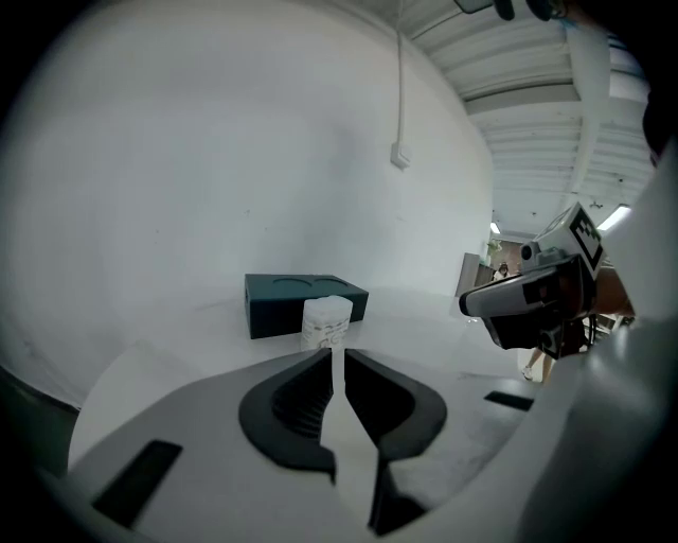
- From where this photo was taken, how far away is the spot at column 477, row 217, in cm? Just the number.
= 119.4
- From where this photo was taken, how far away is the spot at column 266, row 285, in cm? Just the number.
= 28.2
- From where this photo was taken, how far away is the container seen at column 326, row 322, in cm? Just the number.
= 19.6
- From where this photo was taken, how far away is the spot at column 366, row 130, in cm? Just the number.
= 47.6
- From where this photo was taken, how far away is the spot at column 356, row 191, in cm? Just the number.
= 52.1
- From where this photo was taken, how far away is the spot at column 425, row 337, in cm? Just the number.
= 31.9
